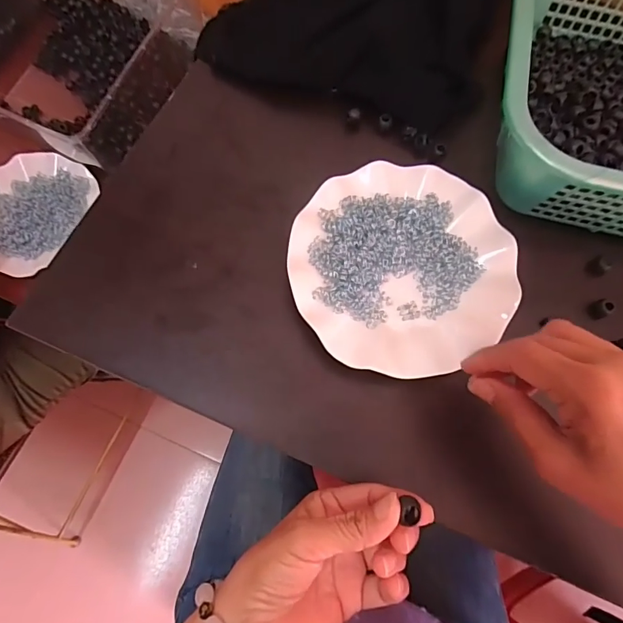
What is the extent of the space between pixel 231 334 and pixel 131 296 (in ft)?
0.284

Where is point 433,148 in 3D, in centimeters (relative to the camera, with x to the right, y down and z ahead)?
(11.6, -15.5, 39.4)

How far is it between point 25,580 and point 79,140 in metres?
1.153

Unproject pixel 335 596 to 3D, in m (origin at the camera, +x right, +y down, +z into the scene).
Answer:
(0.015, 0.179, 0.266)

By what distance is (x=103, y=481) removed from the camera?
3.094ft

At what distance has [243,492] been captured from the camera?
1.587 ft

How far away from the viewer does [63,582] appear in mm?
1120

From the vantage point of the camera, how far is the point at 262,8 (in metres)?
0.408

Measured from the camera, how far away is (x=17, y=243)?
1.847ft

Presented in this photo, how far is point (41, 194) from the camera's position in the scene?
1.914 ft

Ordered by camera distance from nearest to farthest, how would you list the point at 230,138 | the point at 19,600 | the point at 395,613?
the point at 395,613 → the point at 230,138 → the point at 19,600

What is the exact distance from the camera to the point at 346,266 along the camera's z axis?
342 millimetres

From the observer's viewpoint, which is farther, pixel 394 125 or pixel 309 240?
pixel 394 125

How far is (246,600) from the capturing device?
232mm

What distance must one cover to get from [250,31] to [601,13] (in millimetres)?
360

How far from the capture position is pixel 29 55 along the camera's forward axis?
26.81 inches

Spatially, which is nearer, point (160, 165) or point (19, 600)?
point (160, 165)

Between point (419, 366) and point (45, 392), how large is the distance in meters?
0.584

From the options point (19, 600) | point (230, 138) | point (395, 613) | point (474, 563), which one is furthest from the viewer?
point (19, 600)

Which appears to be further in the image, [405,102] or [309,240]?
[405,102]

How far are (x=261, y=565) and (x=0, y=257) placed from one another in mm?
546

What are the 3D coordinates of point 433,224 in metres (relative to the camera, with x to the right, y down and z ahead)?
(0.105, -0.076, 0.361)
